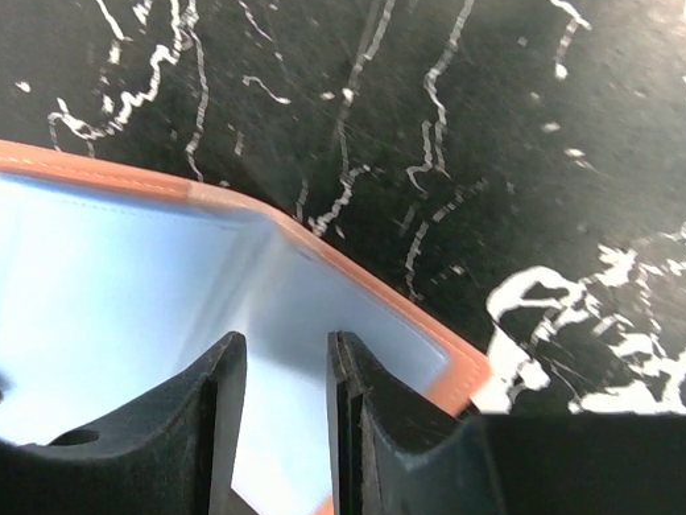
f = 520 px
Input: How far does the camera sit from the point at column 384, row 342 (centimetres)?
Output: Roughly 15.0 centimetres.
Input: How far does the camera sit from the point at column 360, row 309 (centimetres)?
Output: Roughly 14.8 centimetres.
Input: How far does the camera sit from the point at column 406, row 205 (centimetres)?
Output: Roughly 13.5 centimetres.
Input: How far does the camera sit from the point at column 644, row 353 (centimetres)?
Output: Roughly 13.1 centimetres.
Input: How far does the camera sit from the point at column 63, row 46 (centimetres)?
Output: Roughly 14.9 centimetres.
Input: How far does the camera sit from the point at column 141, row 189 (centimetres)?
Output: Roughly 12.6 centimetres.
